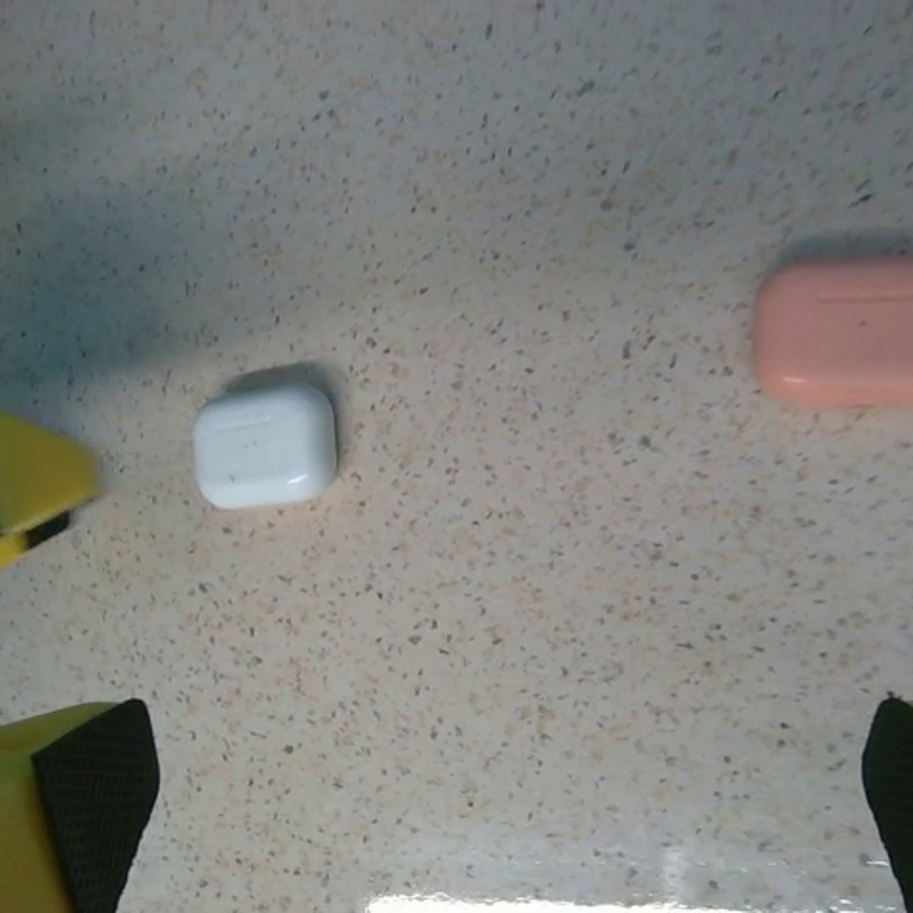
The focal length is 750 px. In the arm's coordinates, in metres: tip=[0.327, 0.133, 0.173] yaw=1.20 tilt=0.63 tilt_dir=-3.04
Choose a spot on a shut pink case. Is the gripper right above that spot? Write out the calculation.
Shut pink case: pixel (864, 328)
Going straight down, the gripper lands at: (662, 610)
Gap right in the picture ≈ 0.062 m
Gap up in the picture ≈ 0.083 m
Picture right, in the arm's axes = (cos(yaw), sin(yaw)) = (cos(1.20), sin(1.20)) = (0.362, 0.932)
Picture up, in the arm's axes = (-sin(yaw), cos(yaw)) = (-0.932, 0.362)
Move = gap right × picture right + gap up × picture up = 0.062 × (0.362, 0.932) + 0.083 × (-0.932, 0.362) = (-0.055, 0.088) m
Target = tip + move = (0.327, 0.133) + (-0.055, 0.088) = (0.272, 0.221) m
Distance to move = √((-0.055)² + 0.088²) = 0.104 m
Lined up (within 0.02 m)? 0.104 ≥ 0.02, so no
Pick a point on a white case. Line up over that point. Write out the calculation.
White case: pixel (263, 446)
Going straight down, the gripper lands at: (662, 610)
Gap right in the picture ≈ -0.141 m
Gap up in the picture ≈ 0.060 m
Picture right, in the arm's axes = (cos(yaw), sin(yaw)) = (cos(1.20), sin(1.20)) = (0.362, 0.932)
Picture up, in the arm's axes = (-sin(yaw), cos(yaw)) = (-0.932, 0.362)
Move = gap right × picture right + gap up × picture up = -0.141 × (0.362, 0.932) + 0.060 × (-0.932, 0.362) = (-0.107, -0.110) m
Target = tip + move = (0.327, 0.133) + (-0.107, -0.110) = (0.220, 0.023) m
Distance to move = √((-0.107)² + (-0.110)²) = 0.153 m
Lined up before moving (within 0.02 m)? 0.153 ≥ 0.02, so no
